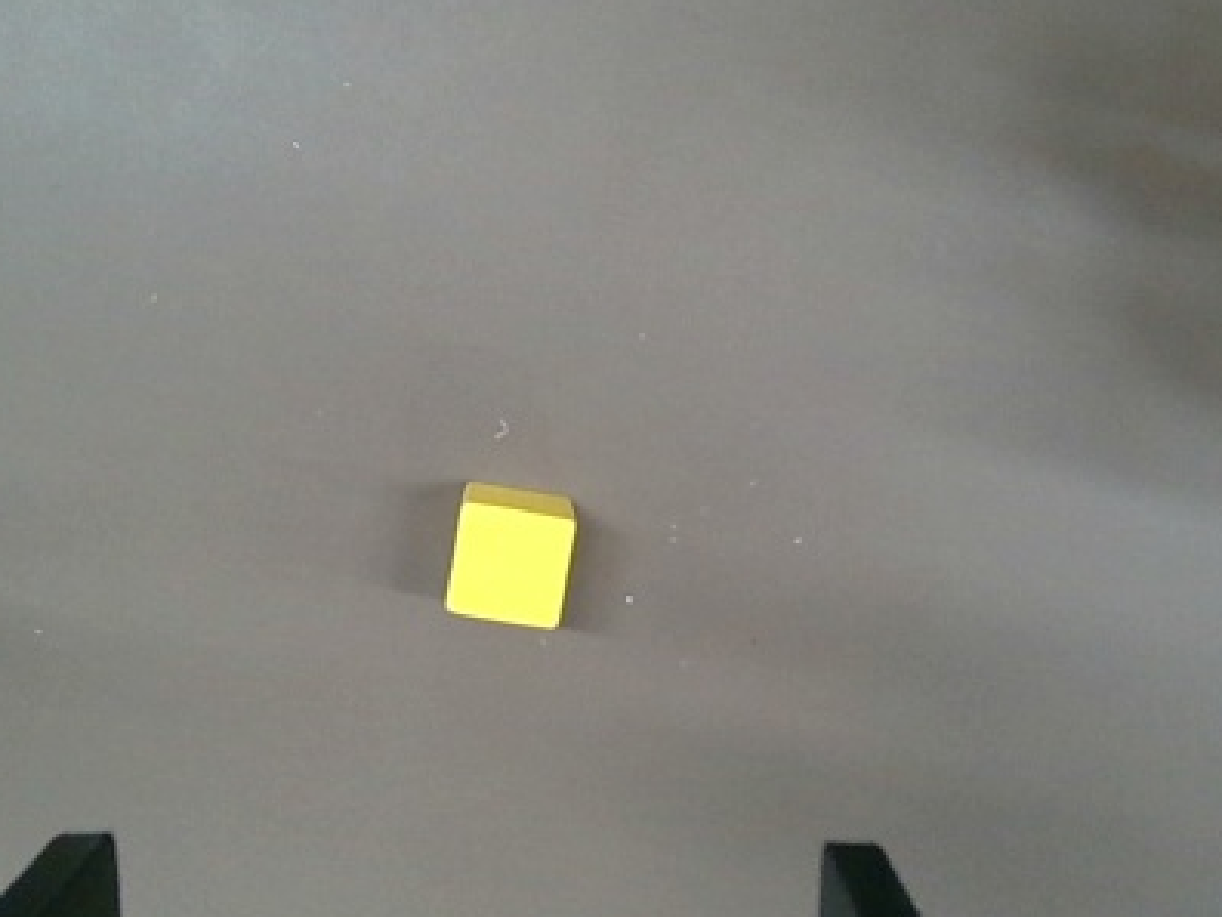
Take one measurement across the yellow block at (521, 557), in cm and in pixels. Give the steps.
Actual size: about 5.0 cm
Edge pixels: (454, 546), (570, 565)
Apparent size = sqrt((570 - 454)^2 + (565 - 546)^2) = 118 px
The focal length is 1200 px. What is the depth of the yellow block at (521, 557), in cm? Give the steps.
Distance from the camera = focal length * actual size / apparent size = 1200 * 5.0 / 118 = 50.8 cm
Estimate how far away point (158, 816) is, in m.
0.582
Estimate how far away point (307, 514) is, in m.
0.560
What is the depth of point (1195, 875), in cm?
58.5
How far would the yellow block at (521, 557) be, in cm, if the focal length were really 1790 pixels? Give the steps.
Distance from the camera = focal length * actual size / apparent size = 1790 * 5.0 / 118 = 75.8 cm
